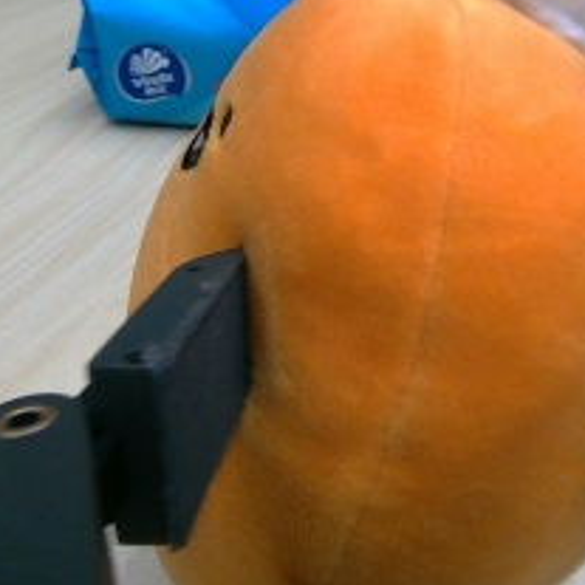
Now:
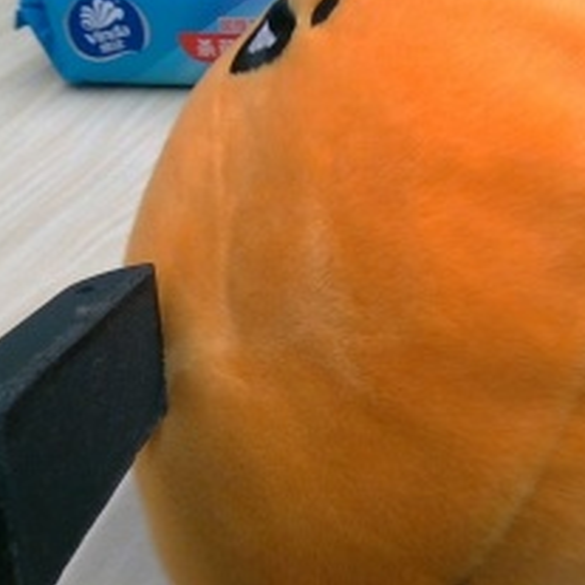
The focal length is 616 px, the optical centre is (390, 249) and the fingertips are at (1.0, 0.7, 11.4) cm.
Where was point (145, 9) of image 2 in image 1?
[189, 60]
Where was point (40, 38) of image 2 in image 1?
[90, 79]
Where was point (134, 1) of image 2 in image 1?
[179, 52]
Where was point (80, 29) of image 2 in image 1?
[128, 74]
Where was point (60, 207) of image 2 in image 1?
[104, 233]
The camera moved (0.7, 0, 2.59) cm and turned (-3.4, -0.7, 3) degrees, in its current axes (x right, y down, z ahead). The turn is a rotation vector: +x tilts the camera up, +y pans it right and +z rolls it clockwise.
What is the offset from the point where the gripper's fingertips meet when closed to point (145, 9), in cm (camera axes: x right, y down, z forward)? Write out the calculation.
Same point in image 1: (189, 60)
Lens distortion: small
Corrected for the turn = (189, 60) rotated by (3.4, 0.7, -3) degrees = (183, 31)
Parallax in x = 183 - 145 = 38 px
Pixels from centre = 183 - 390 = -207 px
Depth = (focal length · move right - pixels from centre · move ahead) / parallax = (616 · 0.7 - (-207) · 2.59) / 38 = (431.2 - (-536.13)) / 38 = 967.33 / 38 = 25.5 cm
Right of the camera = (x - centre x) · depth / focal length = (145 - 390) · 25.5 / 616 = -10.1 cm
Down from the camera = (y - centre y) · depth / focal length = (9 - 249) · 25.5 / 616 = -9.9 cm
From the fingertips = (right, down, depth) - fingertips = (-10.1, -9.9, 25.5) - (1.0, 0.7, 11.4) = (-11.1, -10.6, 14.1) cm
Between the fingers? no
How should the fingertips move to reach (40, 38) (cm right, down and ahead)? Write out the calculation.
Same point in image 1: (90, 79)
Lens distortion: small
Corrected for the turn = (90, 79) rotated by (3.4, 0.7, -3) degrees = (85, 56)
Parallax in x = 85 - 40 = 45 px
Pixels from centre = 85 - 390 = -305 px
Depth = (focal length · move right - pixels from centre · move ahead) / parallax = (616 · 0.7 - (-305) · 2.59) / 45 = (431.2 - (-789.95)) / 45 = 1221.15 / 45 = 27.1 cm
Right of the camera ≈ -15.5 cm
Down from the camera ≈ -9.4 cm
From the fingertips = (right, down, depth) - fingertips = (-15.5, -9.4, 27.1) - (1.0, 0.7, 11.4) = (-16.5, -10.1, 15.7) cm
Between the fingers? no
